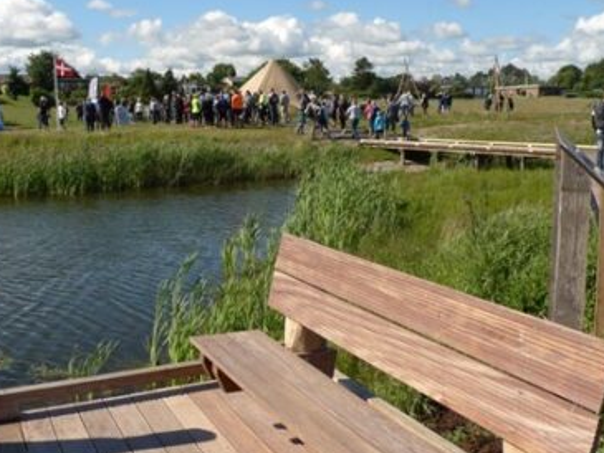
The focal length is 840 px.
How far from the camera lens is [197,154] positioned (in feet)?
78.3

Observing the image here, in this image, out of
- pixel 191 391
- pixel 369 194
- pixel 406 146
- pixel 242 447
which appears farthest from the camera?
pixel 406 146

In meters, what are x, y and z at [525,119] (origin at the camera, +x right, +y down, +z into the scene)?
(11.21, -5.38, 43.48)

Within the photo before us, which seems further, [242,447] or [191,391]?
[191,391]

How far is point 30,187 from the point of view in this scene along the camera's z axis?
21.3m

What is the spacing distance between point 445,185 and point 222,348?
1403 cm

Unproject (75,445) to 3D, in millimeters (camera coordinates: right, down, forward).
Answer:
(-1079, 1045, 3936)

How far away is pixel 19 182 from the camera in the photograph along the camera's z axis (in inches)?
834

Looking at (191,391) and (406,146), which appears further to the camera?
(406,146)

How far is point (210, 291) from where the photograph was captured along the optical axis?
29.6ft

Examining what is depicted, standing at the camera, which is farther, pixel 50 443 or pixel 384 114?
pixel 384 114

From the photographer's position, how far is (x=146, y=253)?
14.1m

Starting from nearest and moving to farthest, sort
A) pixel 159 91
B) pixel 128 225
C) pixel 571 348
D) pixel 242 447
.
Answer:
1. pixel 571 348
2. pixel 242 447
3. pixel 128 225
4. pixel 159 91

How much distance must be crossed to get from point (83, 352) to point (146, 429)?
4.82 metres

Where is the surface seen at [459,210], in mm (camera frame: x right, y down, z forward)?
(2595, -261, 14214)

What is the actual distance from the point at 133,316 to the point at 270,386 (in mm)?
6677

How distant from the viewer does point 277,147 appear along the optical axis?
26057 millimetres

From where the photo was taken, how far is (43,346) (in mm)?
9004

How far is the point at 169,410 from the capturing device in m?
4.39

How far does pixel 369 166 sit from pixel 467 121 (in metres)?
19.0

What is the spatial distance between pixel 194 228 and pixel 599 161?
7799 millimetres

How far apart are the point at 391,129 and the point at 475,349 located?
3182cm

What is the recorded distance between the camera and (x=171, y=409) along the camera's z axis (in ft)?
14.5
